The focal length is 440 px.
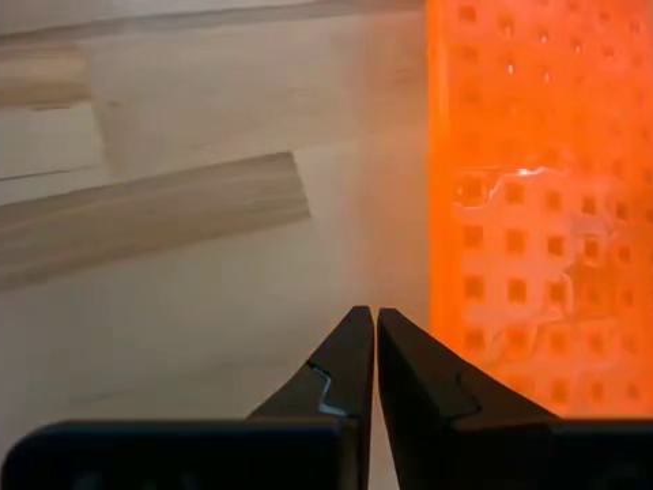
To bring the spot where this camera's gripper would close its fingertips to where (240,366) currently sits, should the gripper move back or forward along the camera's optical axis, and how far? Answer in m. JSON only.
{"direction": "forward", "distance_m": 0.047}

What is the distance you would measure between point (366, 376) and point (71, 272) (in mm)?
117

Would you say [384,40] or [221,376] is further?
[384,40]

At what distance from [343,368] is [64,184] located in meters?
0.128

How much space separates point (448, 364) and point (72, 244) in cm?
12.9

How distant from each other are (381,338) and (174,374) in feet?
0.293

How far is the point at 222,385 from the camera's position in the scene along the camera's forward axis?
6.04 inches

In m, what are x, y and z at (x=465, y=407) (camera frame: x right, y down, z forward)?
(0.019, 0.022, 0.060)

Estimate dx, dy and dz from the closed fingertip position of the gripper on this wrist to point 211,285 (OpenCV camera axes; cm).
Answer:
(-5.3, -0.6, 4.9)

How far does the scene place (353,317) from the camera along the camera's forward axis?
9.8cm

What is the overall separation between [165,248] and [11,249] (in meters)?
0.047

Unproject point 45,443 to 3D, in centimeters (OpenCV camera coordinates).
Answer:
(-2.3, 1.6, 3.5)

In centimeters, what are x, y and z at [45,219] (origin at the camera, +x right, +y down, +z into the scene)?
(-9.3, -0.8, 14.7)

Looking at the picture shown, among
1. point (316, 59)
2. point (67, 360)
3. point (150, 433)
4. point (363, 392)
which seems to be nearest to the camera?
point (150, 433)

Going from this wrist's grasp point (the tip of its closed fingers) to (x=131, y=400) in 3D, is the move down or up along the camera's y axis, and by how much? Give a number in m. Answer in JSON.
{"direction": "down", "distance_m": 0.031}

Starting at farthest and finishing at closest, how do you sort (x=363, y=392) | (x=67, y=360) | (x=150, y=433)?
(x=67, y=360)
(x=363, y=392)
(x=150, y=433)

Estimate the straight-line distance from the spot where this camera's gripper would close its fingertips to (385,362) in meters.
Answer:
0.020

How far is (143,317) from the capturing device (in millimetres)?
150

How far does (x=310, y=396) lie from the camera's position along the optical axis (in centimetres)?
6.3

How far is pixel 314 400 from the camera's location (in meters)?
0.063

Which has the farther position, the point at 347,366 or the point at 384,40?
the point at 384,40

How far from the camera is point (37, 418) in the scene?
5.28 inches

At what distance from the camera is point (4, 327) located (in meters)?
0.139

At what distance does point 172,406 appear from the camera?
0.148 m

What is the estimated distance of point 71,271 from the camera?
0.145 meters

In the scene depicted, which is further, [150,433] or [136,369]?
[136,369]
